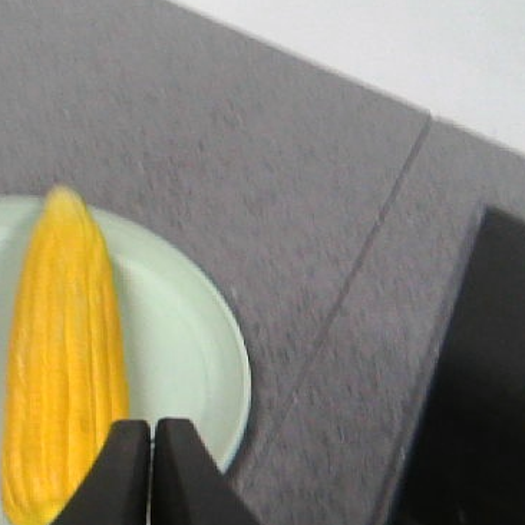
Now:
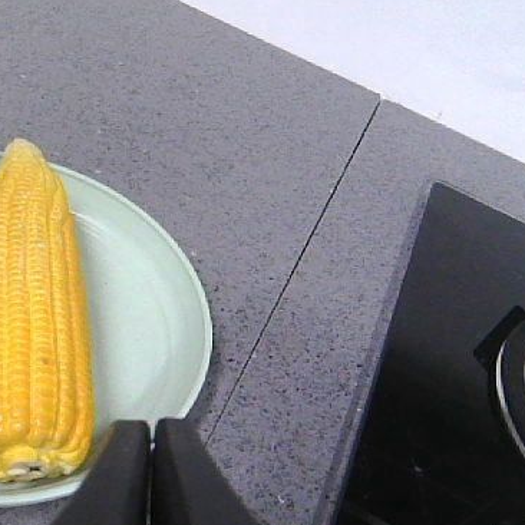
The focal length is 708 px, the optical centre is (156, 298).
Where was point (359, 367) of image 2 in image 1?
[403, 409]
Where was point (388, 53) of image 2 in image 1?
[437, 70]
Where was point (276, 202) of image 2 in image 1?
[319, 234]
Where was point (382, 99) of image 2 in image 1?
[432, 117]
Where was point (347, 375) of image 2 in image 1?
[391, 416]
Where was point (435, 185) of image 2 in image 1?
[487, 208]
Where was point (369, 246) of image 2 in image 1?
[416, 277]
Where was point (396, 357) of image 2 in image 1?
[443, 398]
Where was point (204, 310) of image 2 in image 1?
[242, 357]
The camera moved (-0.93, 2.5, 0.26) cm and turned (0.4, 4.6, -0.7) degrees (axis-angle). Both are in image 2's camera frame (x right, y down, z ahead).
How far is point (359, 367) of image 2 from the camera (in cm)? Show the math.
Match in image 1: (403, 409)
Lens distortion: small
With the camera's turn undone = (403, 409) rotated by (-0.4, -4.6, 0.7) degrees = (340, 414)
Disparity in y = 414 − 367 = 47 px
Pixels from centre = 414 − 298 = 116 px
Depth = (focal length × move down − pixels from centre × move ahead) ÷ disparity = (708 × 2.5 − 116 × 0.26) ÷ 47 = (1770 − 30.16) ÷ 47 = 1739.84 ÷ 47 = 37.0 cm
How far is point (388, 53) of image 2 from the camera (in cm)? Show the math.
Match in image 1: (437, 70)
Lens distortion: small
With the camera's turn undone = (437, 70) rotated by (-0.4, -4.6, 0.7) degrees = (375, 85)
Disparity in y = 85 − 53 = 32 px
Pixels from centre = 85 − 298 = -213 px
Depth = (focal length × move down − pixels from centre × move ahead) ÷ disparity = (708 × 2.5 − (-213) × 0.26) ÷ 32 = (1770 − (-55.38)) ÷ 32 = 1825.38 ÷ 32 = 57.0 cm
